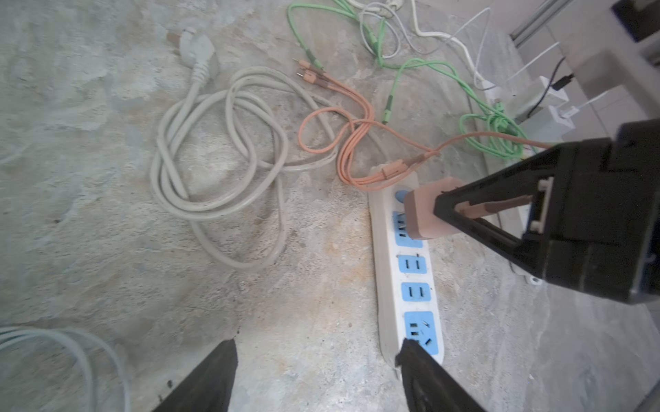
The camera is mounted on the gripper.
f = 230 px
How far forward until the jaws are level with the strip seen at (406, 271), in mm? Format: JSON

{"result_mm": 106}

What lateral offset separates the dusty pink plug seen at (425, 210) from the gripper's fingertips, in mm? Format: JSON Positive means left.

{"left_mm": -93}

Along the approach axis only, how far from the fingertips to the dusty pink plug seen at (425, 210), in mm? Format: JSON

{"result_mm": 122}

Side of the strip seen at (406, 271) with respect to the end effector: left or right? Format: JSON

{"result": "right"}

